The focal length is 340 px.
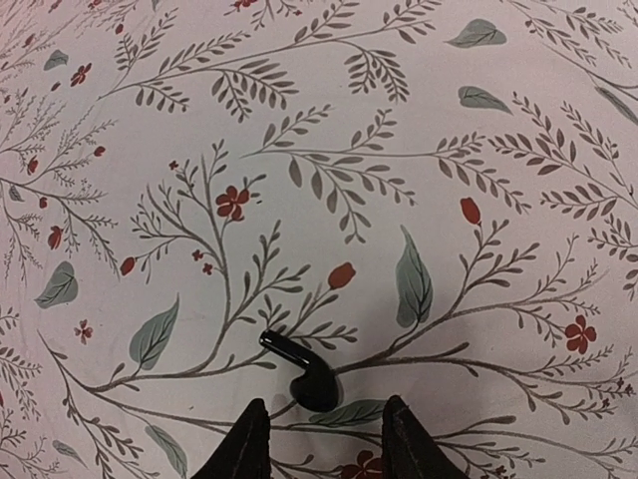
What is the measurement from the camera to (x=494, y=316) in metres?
0.102

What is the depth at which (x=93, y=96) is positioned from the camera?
14.5 cm

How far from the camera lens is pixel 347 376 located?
4.08 inches

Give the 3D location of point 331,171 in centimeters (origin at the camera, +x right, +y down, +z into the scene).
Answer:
(0.4, -2.4, 11.9)

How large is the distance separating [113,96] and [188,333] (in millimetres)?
126

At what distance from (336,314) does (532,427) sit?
84mm

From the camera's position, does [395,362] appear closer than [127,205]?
Yes

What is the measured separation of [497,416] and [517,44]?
6.22 inches

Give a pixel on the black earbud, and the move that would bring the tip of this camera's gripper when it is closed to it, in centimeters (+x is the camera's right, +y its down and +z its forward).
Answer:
(317,386), offset (-0.2, -0.6, 0.5)

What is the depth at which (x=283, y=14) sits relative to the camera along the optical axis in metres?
0.140

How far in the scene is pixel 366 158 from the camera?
119mm

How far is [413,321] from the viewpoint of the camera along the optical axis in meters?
0.105

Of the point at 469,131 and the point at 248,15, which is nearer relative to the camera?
the point at 469,131

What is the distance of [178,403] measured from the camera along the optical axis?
10.7 cm

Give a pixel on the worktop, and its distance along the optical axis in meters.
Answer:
(478, 200), 0.111 meters

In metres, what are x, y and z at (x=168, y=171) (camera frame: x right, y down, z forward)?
(-0.062, -0.027, 0.127)

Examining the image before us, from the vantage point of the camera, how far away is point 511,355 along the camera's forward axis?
9.8cm

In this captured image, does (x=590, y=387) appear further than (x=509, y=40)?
No
